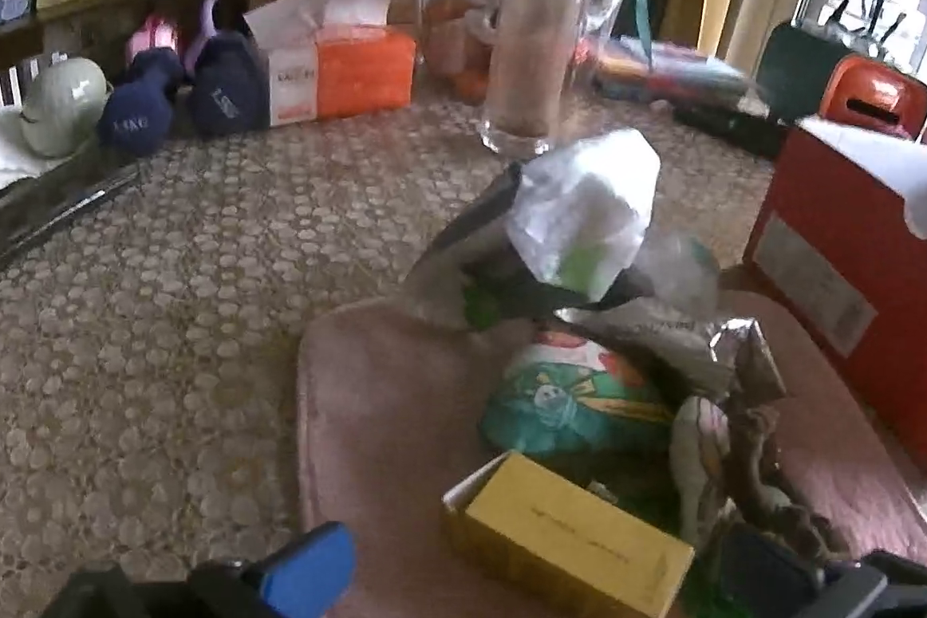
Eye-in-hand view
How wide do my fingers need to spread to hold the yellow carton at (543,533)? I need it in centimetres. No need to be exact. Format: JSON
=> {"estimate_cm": 4}
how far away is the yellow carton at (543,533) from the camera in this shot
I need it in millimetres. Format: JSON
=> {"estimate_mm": 181}
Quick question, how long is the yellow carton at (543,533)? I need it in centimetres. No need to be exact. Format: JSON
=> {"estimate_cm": 8}
